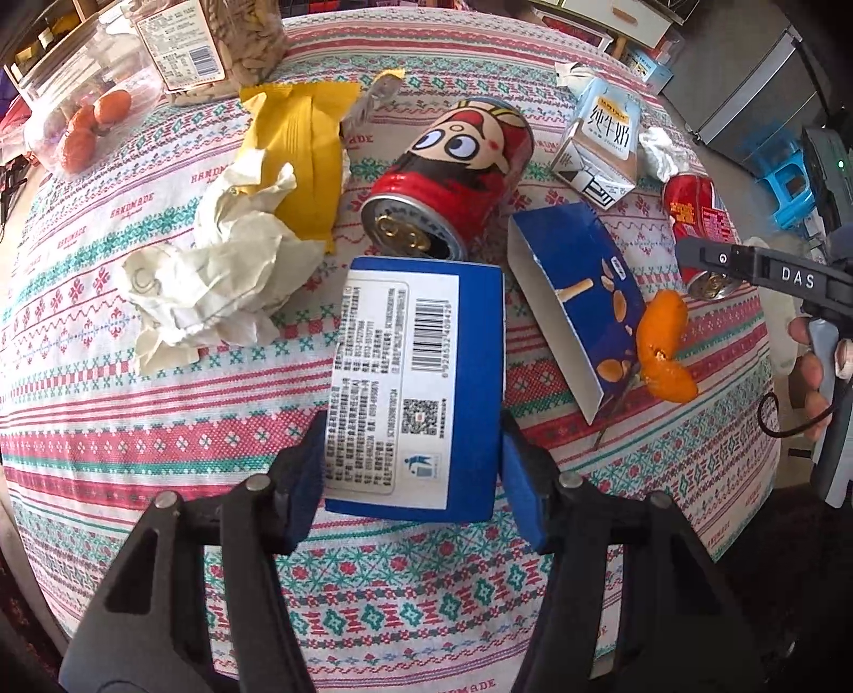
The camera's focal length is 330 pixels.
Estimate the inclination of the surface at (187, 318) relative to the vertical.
About 30°.
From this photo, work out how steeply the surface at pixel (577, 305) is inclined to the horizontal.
About 8°.
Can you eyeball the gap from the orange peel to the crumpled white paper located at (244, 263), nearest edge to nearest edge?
About 5 inches.
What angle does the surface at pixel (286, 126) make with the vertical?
About 84°.
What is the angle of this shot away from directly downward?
About 15°.
